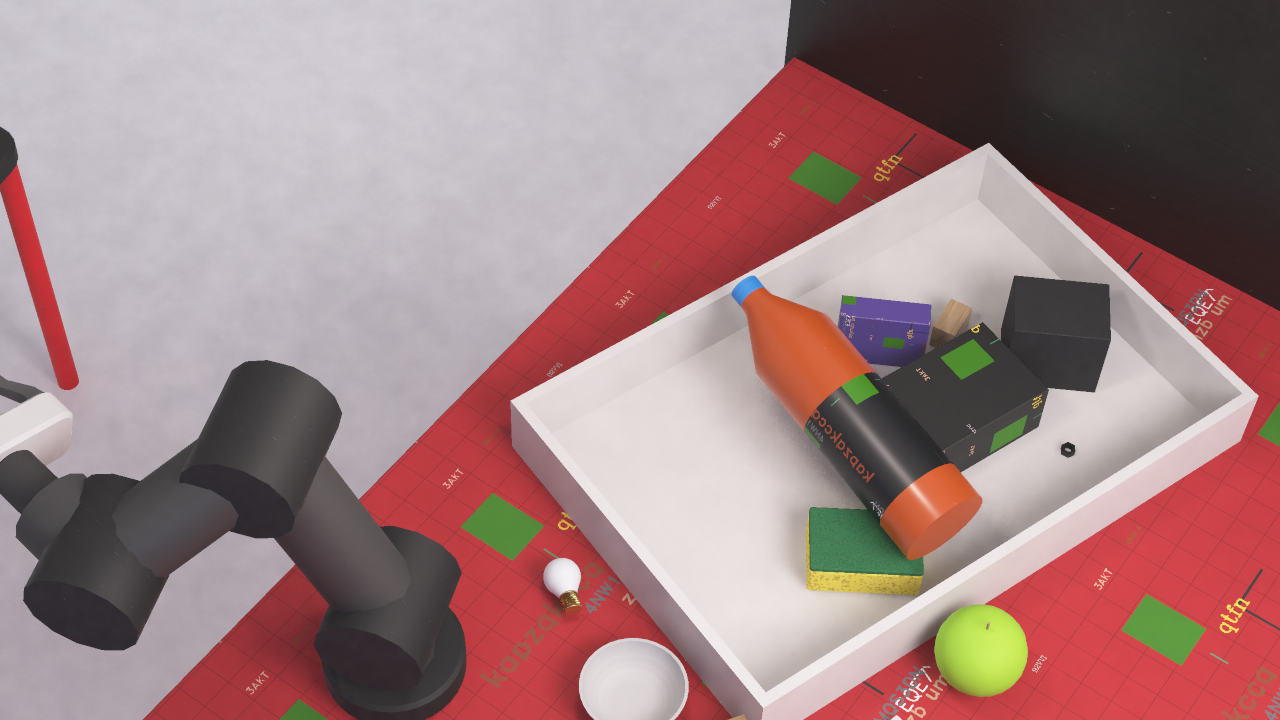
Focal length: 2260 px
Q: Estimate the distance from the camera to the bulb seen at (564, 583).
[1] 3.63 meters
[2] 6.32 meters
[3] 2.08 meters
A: 3
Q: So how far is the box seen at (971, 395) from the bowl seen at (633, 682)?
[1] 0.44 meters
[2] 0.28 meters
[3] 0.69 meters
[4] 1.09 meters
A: 1
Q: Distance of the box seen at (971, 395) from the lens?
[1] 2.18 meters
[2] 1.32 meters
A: 1
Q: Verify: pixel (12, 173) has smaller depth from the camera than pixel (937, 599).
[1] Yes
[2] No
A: 2
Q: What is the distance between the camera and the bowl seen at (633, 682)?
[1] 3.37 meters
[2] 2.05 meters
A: 2
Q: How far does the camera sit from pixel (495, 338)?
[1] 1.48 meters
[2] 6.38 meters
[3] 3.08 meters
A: 3
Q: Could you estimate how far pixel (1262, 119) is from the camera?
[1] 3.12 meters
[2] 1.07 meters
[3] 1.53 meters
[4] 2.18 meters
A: 4
